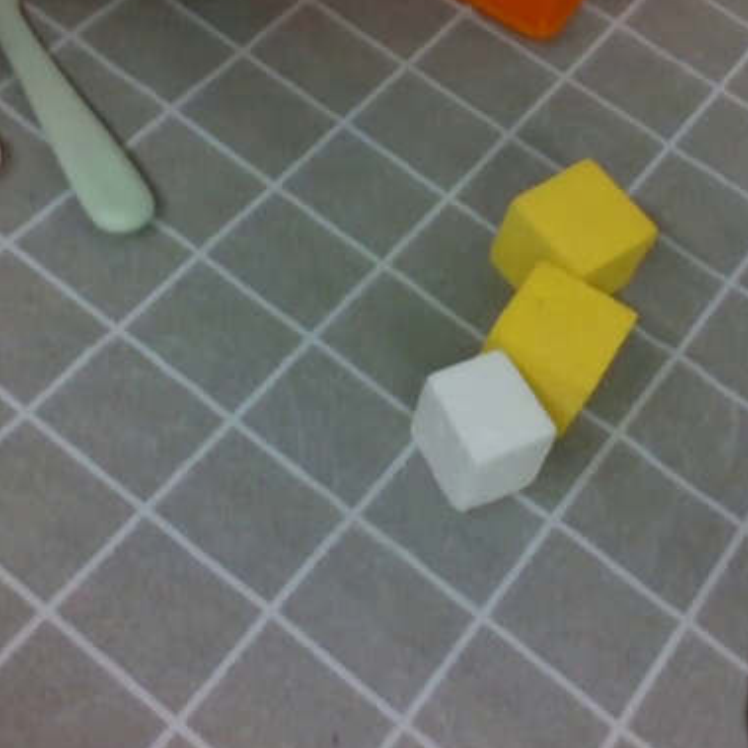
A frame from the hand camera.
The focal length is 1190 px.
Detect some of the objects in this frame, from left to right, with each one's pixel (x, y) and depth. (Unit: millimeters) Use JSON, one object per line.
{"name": "white cube", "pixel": [482, 433], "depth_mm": 349}
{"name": "yellow cube", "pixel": [563, 334], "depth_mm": 372}
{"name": "yellow cube", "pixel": [579, 222], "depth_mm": 394}

